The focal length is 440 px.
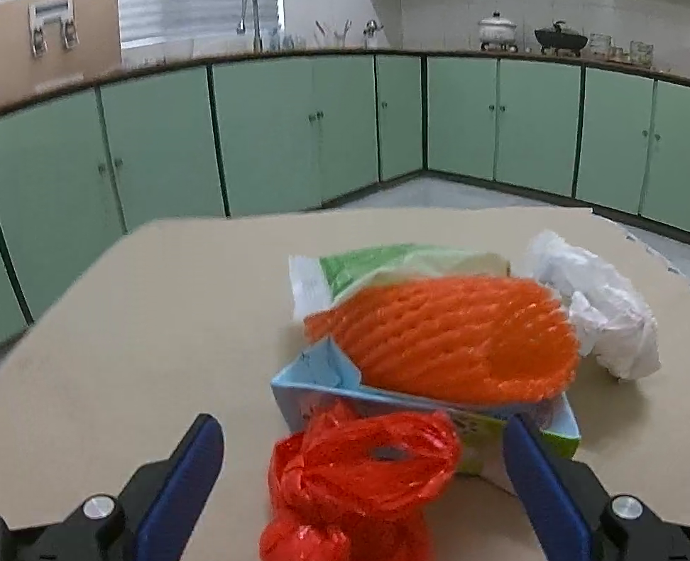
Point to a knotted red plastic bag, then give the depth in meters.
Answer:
(356, 527), 0.121 meters

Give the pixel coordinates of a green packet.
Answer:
(384, 264)

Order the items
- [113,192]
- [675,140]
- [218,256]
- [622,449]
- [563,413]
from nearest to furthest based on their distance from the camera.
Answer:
[563,413]
[622,449]
[218,256]
[113,192]
[675,140]

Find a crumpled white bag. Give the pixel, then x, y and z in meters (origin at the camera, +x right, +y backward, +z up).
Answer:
[604,307], at (0.120, -0.177, -0.011)

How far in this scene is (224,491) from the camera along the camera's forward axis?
175 millimetres

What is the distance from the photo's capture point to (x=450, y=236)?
40.2 cm

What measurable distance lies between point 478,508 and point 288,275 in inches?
9.77

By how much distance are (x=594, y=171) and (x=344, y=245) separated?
6.517 feet

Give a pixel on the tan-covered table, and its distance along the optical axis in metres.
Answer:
(79,385), 0.246 metres

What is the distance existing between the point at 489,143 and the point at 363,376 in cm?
236.5

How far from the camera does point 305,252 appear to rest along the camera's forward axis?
400 mm

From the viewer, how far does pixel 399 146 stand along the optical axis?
7.787 ft

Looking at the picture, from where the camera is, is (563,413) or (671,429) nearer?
(563,413)

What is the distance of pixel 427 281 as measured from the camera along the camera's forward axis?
0.524ft

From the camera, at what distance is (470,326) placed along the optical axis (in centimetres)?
13.2

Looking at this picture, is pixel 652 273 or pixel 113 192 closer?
pixel 652 273

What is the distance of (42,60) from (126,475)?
5.366ft

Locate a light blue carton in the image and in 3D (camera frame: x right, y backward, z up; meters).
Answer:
[320,392], at (-0.009, -0.159, -0.041)

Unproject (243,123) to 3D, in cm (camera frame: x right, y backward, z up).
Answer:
(-40.5, -163.1, 62.8)

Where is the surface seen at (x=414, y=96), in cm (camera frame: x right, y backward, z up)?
(39.2, -234.5, 107.0)

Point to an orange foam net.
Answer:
[455, 335]

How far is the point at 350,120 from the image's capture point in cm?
203.4

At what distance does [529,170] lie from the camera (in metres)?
2.132
